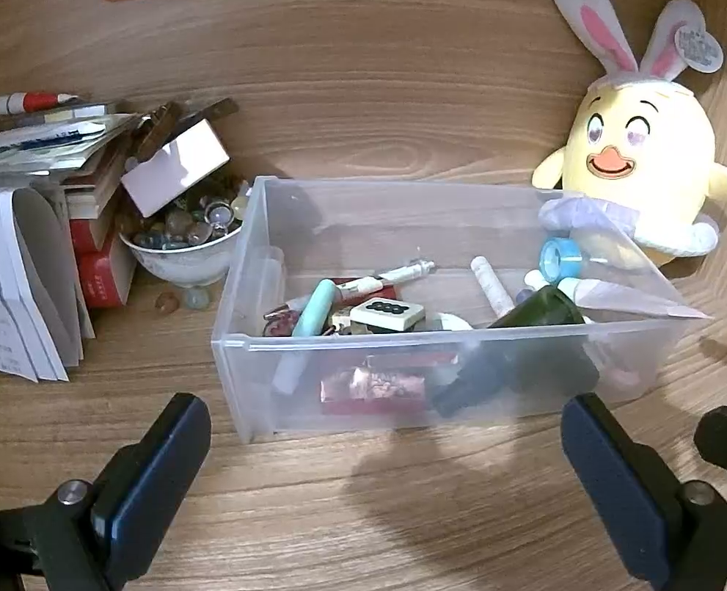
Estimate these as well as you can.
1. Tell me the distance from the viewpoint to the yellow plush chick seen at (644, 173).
about 300 mm
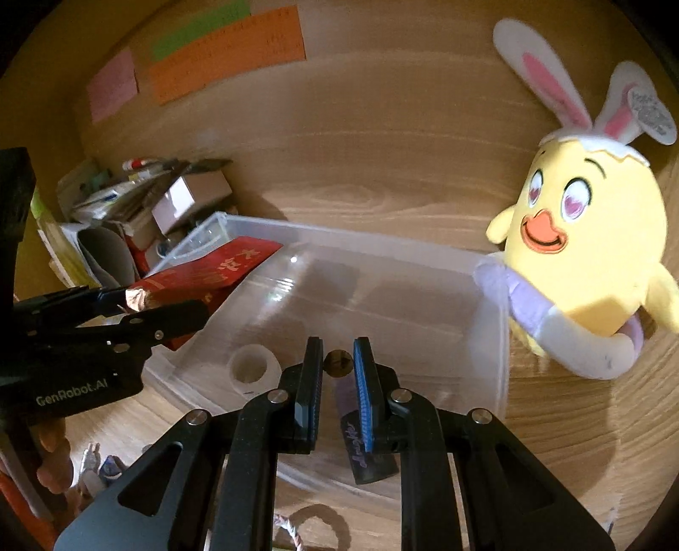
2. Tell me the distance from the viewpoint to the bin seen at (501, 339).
about 114 mm
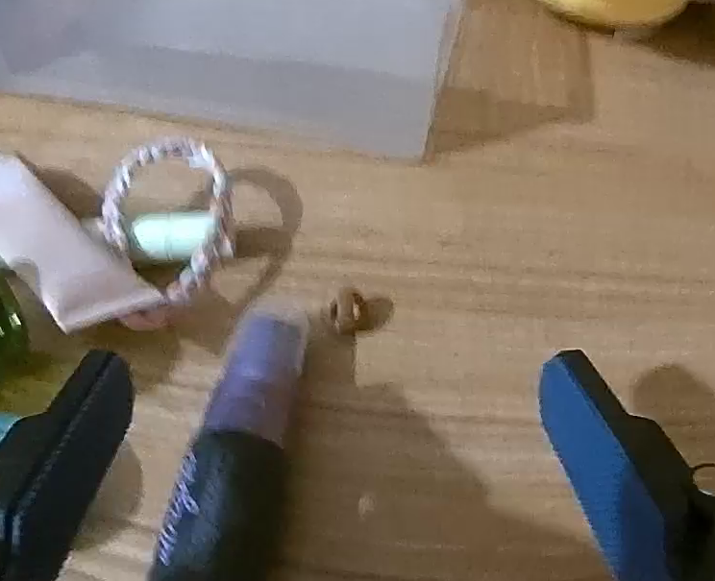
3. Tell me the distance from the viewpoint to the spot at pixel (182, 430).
about 162 mm
